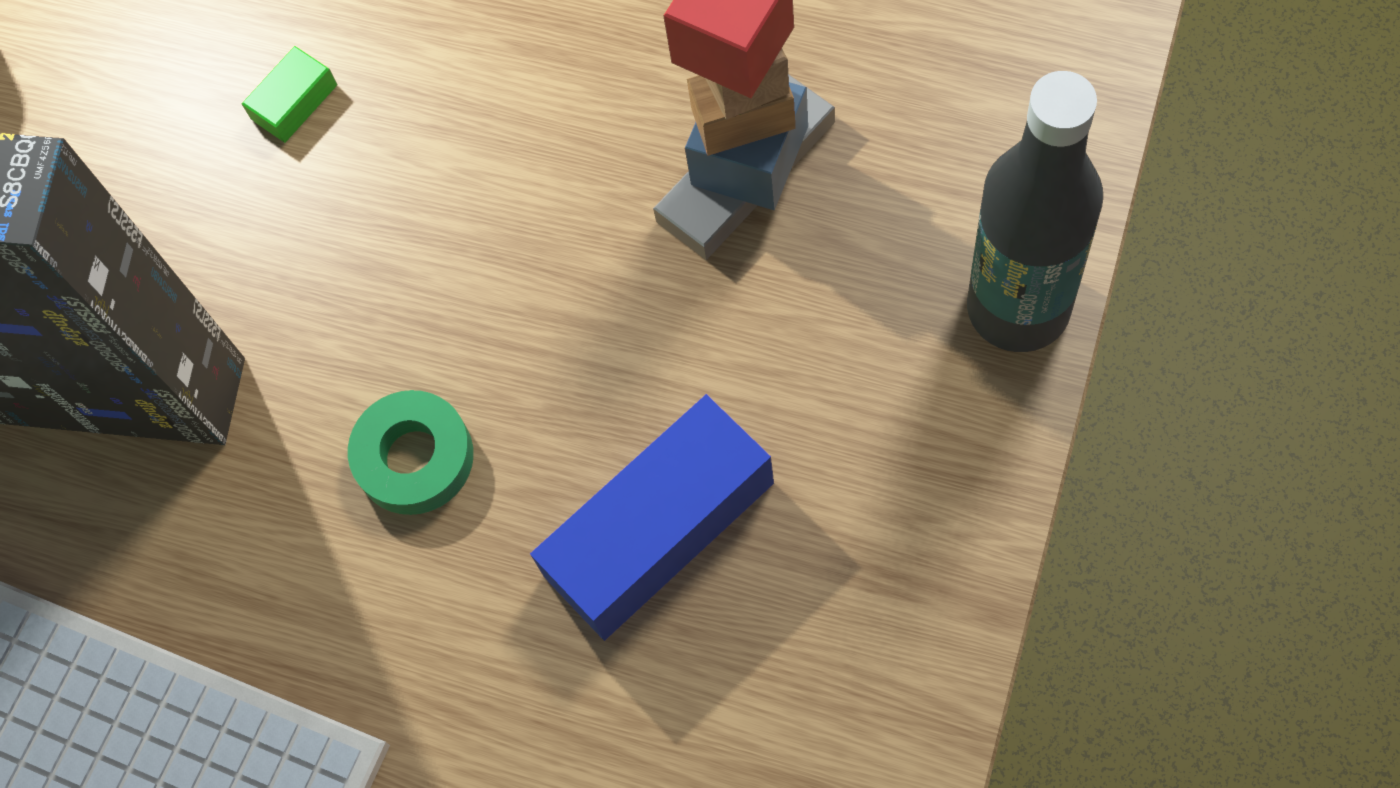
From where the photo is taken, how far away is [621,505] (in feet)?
3.169

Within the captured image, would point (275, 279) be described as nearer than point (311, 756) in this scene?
No

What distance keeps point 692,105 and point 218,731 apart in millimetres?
428

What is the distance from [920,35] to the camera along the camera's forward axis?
110.9cm

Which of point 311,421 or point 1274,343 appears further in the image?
point 1274,343

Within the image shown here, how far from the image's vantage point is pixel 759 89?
96.6cm

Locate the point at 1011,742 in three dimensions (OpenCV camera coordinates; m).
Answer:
(0.299, 0.335, 1.733)

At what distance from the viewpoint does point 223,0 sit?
45.59 inches

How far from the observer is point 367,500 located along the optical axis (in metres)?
1.027

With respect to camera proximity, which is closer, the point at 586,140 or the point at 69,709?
the point at 69,709

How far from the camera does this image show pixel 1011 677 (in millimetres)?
963

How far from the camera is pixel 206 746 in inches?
38.03

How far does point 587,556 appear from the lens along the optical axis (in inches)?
37.68

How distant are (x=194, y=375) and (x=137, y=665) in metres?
0.161

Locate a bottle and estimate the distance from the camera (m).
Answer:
(1037,221), 0.889 m

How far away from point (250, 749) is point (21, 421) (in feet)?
0.813

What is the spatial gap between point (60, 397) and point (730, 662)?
1.306 feet

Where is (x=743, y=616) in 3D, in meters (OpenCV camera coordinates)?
(0.024, 0.122, 0.986)
